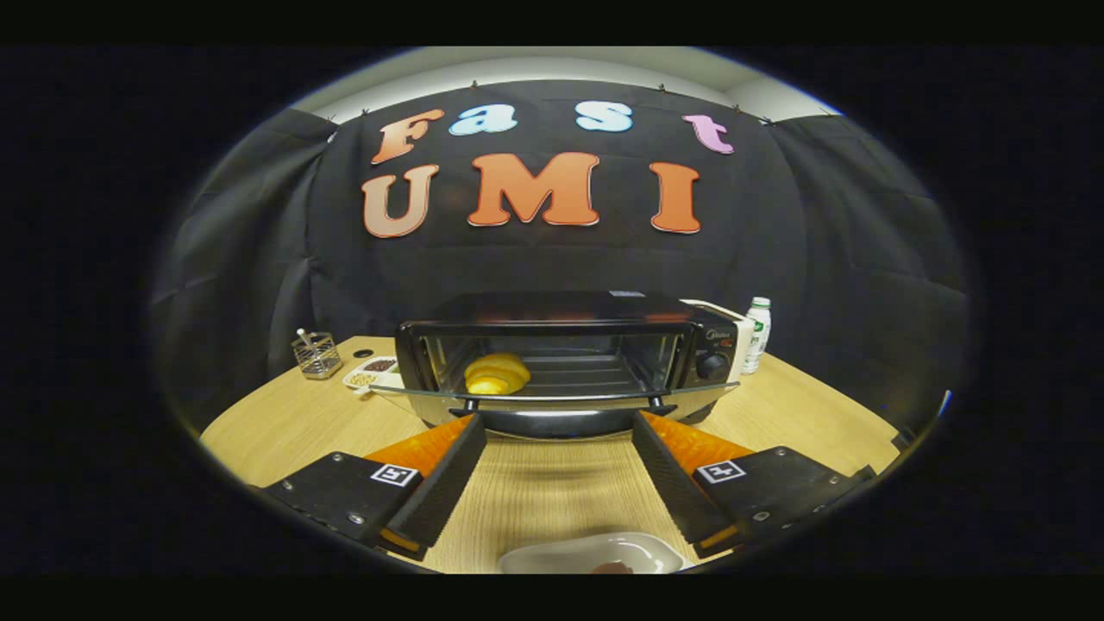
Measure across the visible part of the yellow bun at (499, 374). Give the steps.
True span ≈ 7.8 cm
Edges: (464, 374), (530, 374)
Apparent span = 530 - 464 = 66 px
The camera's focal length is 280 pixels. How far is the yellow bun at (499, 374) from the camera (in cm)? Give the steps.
Depth = focal length * true span / apparent span = 280 * 7.8 / 66 = 33.1 cm
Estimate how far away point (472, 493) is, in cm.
22.5
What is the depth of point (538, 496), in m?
0.228
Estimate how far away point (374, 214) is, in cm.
79.9
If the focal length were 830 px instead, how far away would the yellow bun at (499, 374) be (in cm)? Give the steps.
Depth = focal length * true span / apparent span = 830 * 7.8 / 66 = 98.1 cm
